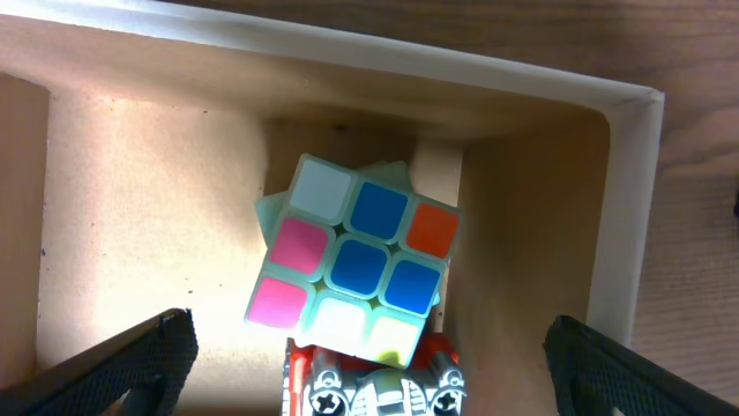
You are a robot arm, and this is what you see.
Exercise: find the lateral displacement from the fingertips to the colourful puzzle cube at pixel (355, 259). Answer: Around 0.003 m left.
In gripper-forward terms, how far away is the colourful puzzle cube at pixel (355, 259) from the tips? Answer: 0.028 m along the approach axis.
